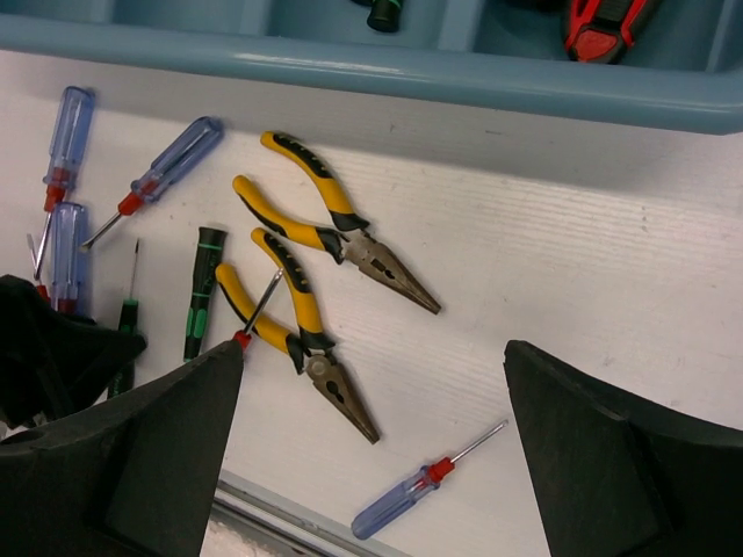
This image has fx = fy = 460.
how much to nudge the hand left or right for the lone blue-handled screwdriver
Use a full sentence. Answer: The lateral shift required before the jaws line up with the lone blue-handled screwdriver is 2.0 cm right.
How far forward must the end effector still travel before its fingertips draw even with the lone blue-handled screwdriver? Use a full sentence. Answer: In the gripper's forward direction, the gap from the tips to the lone blue-handled screwdriver measures 0.8 cm.
